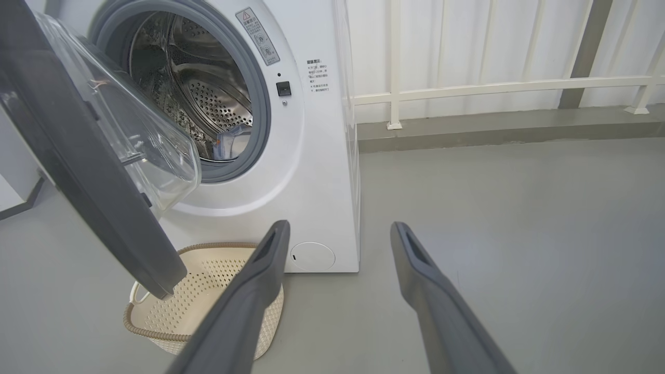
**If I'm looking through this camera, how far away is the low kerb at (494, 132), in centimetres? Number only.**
105.8

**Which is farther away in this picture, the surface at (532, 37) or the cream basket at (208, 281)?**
surface at (532, 37)

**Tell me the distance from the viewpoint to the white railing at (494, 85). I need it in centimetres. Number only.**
103.0

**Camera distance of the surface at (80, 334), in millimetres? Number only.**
563

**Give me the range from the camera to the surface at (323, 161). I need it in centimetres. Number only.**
44.8

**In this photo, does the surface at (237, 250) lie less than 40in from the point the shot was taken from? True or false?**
True

